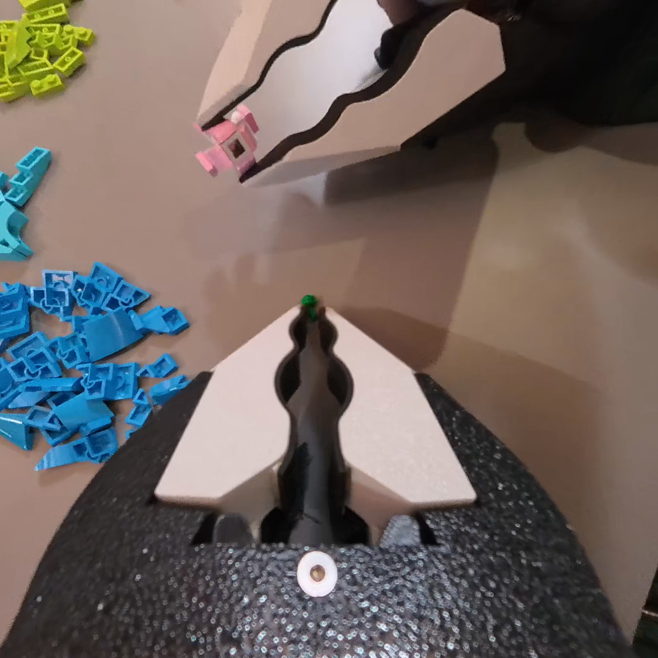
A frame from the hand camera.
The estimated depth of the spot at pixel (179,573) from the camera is 1.8 inches.
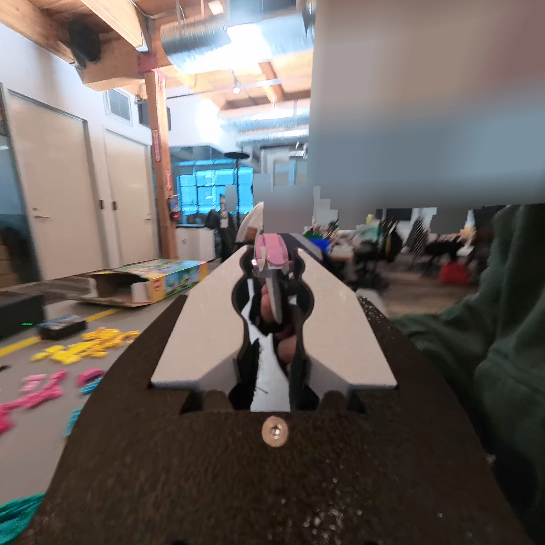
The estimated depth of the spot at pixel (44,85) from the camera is 119.9 inches.
